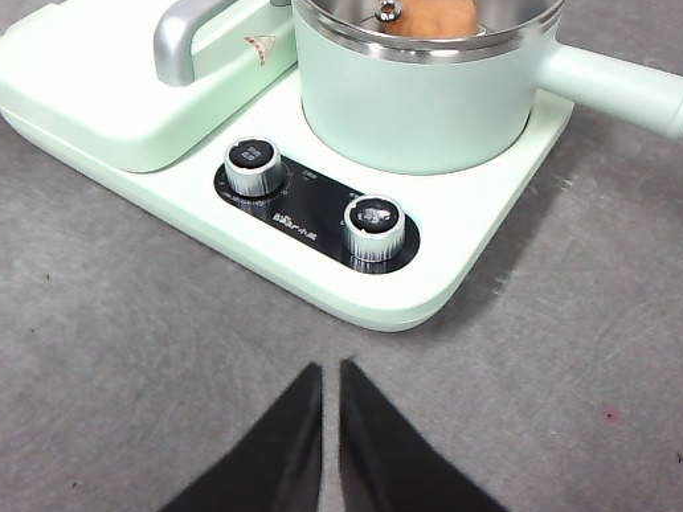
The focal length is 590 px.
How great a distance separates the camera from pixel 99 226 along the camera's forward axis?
16.13 inches

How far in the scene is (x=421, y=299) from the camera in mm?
308

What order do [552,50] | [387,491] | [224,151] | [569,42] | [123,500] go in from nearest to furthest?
[387,491] < [123,500] < [552,50] < [224,151] < [569,42]

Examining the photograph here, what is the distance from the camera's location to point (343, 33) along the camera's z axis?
0.307 meters

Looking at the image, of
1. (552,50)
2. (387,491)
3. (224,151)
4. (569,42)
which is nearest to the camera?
(387,491)

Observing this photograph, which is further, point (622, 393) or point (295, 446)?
point (622, 393)

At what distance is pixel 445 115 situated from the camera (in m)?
0.327

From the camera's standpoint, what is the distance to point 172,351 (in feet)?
1.151

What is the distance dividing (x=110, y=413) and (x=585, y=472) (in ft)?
0.824

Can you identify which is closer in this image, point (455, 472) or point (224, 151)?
point (455, 472)

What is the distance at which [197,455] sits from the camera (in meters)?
0.313

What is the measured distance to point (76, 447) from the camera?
0.316 metres

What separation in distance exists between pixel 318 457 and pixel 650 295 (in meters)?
0.328

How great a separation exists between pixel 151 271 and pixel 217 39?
0.517 feet

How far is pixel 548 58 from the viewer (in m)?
0.331

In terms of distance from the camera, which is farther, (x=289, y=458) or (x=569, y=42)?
(x=569, y=42)

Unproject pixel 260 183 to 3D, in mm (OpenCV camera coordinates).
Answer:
(-47, -42, 342)

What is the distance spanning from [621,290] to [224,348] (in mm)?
245

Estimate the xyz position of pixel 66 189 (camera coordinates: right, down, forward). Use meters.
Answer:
(-0.200, -0.048, 0.432)

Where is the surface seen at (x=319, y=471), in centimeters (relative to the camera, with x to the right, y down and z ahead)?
(-0.4, 4.0, 11.2)

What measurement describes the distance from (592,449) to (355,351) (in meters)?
0.134

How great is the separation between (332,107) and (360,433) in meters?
0.282

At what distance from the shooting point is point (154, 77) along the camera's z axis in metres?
0.367
